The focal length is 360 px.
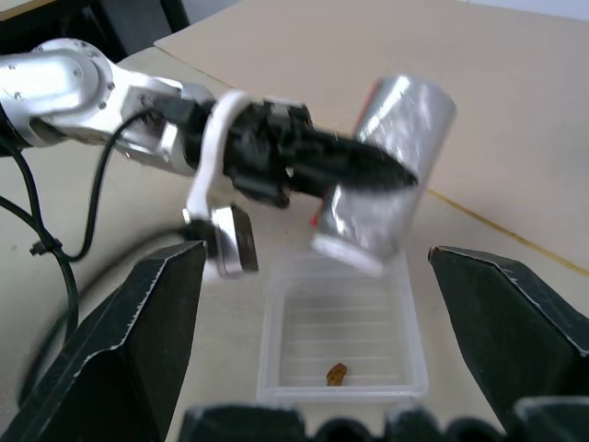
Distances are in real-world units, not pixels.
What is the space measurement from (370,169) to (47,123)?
21.3 centimetres

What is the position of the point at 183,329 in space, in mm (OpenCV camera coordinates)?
(-24, 24, 82)

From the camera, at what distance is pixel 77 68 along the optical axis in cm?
22.7

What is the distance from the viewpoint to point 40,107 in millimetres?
228

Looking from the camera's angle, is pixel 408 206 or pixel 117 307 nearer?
pixel 117 307

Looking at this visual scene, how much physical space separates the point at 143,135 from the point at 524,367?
0.229 m

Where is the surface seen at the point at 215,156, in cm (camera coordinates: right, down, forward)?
(-4.2, -3.6, 20.4)

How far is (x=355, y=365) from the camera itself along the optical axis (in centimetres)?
26.0

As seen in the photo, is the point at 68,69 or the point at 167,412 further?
the point at 68,69

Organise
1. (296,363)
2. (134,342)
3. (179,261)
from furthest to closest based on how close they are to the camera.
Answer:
(296,363)
(179,261)
(134,342)

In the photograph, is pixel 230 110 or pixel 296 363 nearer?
pixel 230 110

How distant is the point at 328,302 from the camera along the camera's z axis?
295mm

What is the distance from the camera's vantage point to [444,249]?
96mm

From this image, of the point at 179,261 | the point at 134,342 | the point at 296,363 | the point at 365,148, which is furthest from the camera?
the point at 296,363

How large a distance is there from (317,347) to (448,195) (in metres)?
0.190

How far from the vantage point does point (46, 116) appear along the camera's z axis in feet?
0.763

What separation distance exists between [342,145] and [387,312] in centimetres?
15.0

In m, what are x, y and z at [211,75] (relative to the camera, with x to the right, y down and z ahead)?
(-0.127, -0.230, 0.576)

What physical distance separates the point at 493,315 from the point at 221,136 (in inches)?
6.50

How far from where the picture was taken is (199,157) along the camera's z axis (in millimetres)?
227

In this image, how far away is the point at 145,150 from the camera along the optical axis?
0.771ft

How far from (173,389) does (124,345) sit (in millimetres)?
23

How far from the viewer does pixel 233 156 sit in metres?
0.208
